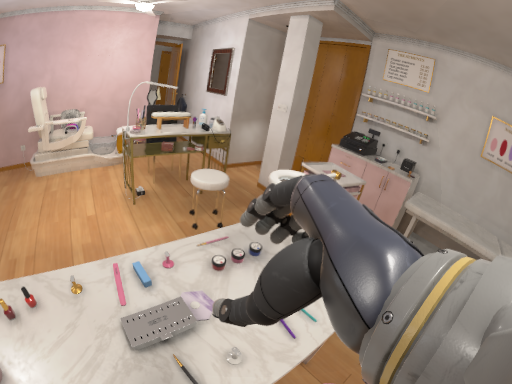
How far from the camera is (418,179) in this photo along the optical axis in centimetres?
236.9

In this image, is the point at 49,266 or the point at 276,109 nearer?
the point at 49,266

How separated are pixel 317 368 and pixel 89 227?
2194 millimetres

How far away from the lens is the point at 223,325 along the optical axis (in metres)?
0.561

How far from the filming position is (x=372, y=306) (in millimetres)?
61

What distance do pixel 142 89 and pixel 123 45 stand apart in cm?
84.6

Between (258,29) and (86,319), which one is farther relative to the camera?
(258,29)

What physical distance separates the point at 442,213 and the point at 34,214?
13.846 feet

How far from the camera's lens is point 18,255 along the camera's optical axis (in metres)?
1.225

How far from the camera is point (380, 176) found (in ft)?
7.638

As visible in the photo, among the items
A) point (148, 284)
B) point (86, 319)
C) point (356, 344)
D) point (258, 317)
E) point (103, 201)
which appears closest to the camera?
point (356, 344)

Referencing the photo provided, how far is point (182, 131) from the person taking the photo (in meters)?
2.380

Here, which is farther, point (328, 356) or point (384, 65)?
point (384, 65)

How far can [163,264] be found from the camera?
71.0cm

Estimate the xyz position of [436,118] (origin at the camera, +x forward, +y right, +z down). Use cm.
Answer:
(202.1, 202.7, -82.5)

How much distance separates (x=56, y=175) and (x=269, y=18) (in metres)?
3.669

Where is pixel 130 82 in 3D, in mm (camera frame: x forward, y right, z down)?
(3191, -2046, -1786)

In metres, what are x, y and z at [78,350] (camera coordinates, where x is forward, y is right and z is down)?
(0.365, -0.431, 0.385)

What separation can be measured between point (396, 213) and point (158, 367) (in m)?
2.531

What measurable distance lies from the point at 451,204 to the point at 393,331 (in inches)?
119.39

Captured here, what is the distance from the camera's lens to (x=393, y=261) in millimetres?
67

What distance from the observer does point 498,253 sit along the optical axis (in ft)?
4.172

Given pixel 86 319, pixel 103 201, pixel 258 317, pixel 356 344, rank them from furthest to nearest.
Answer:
1. pixel 103 201
2. pixel 86 319
3. pixel 258 317
4. pixel 356 344
